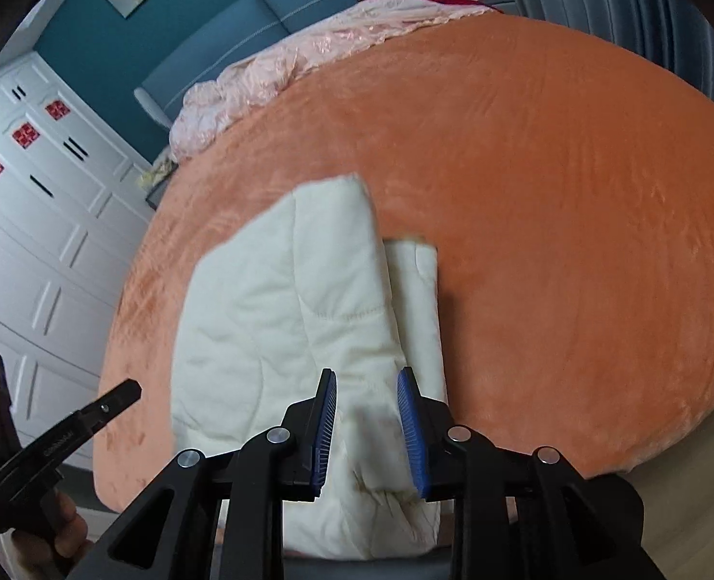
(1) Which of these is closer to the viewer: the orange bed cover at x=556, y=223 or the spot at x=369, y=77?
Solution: the orange bed cover at x=556, y=223
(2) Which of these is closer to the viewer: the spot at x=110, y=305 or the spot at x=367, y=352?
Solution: the spot at x=367, y=352
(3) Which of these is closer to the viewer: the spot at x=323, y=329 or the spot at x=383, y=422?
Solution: the spot at x=383, y=422
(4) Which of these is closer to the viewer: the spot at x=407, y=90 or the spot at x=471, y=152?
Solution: the spot at x=471, y=152
